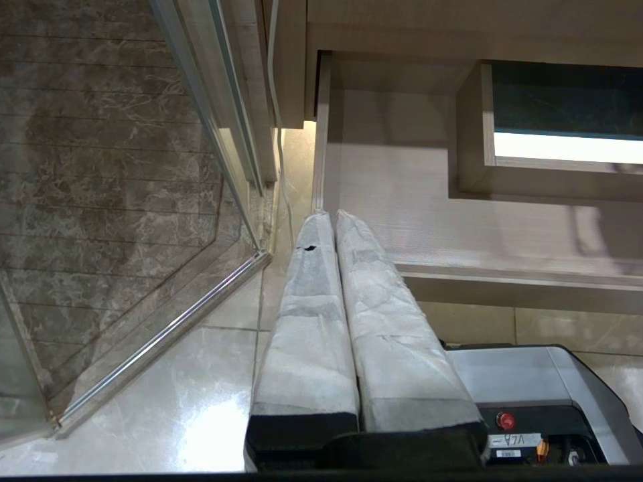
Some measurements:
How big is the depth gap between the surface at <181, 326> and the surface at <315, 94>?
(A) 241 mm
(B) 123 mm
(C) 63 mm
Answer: (B)
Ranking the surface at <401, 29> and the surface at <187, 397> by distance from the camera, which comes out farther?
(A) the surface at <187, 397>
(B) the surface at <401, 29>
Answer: (A)
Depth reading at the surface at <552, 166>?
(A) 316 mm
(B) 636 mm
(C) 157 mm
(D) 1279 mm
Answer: (B)
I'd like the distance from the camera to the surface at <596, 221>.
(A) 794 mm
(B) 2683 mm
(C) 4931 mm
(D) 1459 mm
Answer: (A)
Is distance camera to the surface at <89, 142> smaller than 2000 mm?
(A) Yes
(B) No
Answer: (A)
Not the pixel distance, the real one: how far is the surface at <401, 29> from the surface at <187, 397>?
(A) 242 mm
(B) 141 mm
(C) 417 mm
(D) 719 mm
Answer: (D)
